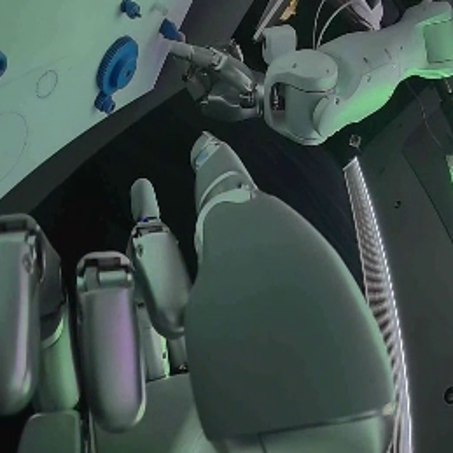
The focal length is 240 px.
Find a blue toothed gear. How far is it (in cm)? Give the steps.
Location: (118, 67)
Endpoints: (98, 107), (131, 39)
Size in pixels = √((131 − 98)² + (107 − 39)²) = 76 px
Actual size ≈ 7.5 cm
Depth = focal length × actual size ÷ size in pixels = 240 × 7.5 ÷ 76 = 23.7 cm
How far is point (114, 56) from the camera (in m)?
0.215
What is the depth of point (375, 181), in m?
1.998
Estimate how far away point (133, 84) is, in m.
0.322
